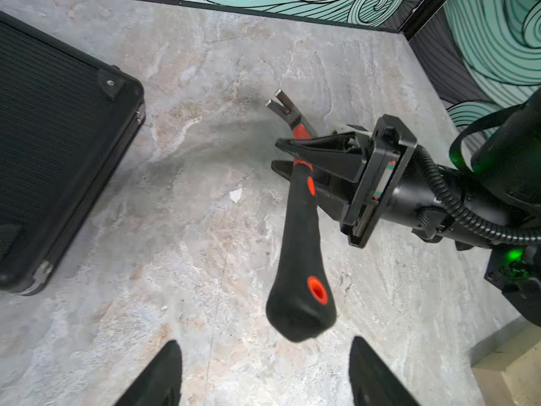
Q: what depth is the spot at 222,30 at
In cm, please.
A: 42.2 centimeters.
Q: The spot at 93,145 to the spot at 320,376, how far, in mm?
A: 323 millimeters.
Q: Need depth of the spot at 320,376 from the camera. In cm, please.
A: 29.2 centimeters.
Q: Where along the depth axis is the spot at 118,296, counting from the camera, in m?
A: 0.245 meters.
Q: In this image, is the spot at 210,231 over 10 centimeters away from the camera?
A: Yes.
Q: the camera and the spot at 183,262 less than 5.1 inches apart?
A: No.
